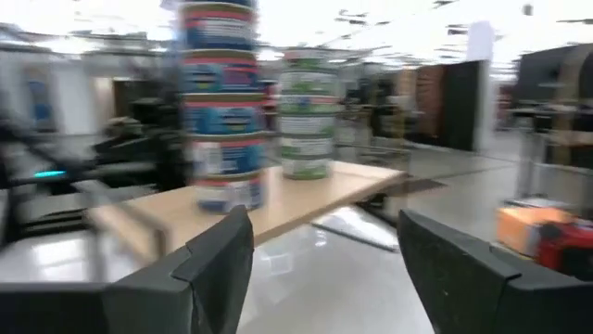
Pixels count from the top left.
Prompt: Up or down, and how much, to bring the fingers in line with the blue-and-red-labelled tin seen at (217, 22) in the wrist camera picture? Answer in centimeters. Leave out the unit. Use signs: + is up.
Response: 8.7

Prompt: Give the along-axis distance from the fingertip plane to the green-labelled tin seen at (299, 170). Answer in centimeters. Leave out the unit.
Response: 32.4

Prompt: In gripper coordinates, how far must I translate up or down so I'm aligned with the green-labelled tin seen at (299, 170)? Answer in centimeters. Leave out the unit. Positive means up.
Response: -10.4

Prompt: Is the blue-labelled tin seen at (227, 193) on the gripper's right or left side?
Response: left

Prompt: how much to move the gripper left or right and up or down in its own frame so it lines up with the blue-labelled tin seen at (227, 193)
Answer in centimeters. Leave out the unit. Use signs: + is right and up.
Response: (-9.1, -8.1)

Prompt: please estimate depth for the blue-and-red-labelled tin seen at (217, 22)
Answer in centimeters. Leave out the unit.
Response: 28.8

